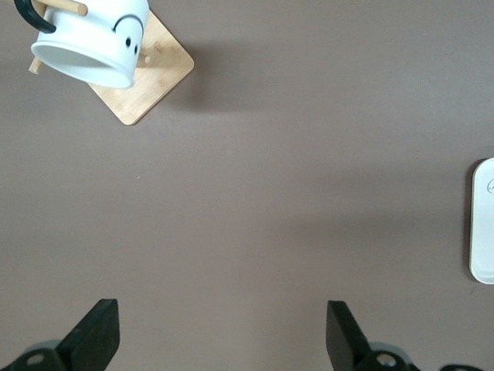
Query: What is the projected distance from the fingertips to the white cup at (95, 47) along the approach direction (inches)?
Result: Approximately 6.0 in.
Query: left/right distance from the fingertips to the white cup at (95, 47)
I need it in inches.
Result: Roughly 4.7 in to the left for the white cup at (95, 47).
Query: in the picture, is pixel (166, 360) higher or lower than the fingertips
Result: In the picture, pixel (166, 360) appears lower than the fingertips.
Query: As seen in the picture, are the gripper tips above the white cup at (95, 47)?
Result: No.
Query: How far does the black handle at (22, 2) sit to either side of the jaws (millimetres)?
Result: I'd say 162 mm to the left.
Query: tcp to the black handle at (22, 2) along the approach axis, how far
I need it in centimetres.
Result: Around 12.3 cm forward.
